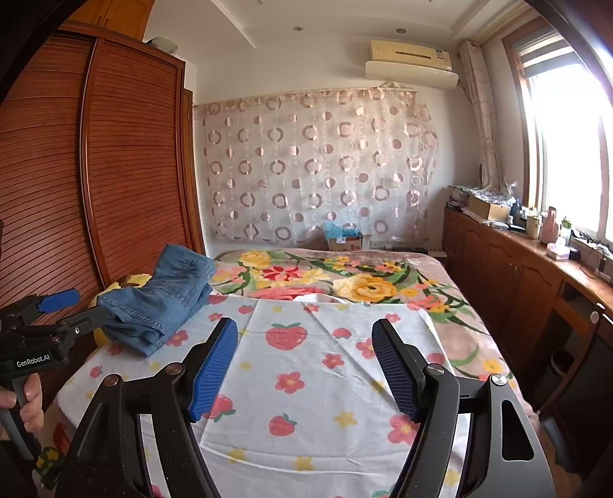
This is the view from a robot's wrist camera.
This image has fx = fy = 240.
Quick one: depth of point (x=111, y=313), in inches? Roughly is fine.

Approx. 13 inches

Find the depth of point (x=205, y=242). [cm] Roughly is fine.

Approx. 238 centimetres

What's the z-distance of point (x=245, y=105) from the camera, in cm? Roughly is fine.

Approx. 182 centimetres

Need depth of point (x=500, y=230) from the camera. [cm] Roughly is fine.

Approx. 113 centimetres

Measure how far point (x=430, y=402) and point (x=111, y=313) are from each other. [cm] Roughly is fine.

Approx. 49 centimetres

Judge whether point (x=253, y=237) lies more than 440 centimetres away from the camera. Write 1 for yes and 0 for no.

0

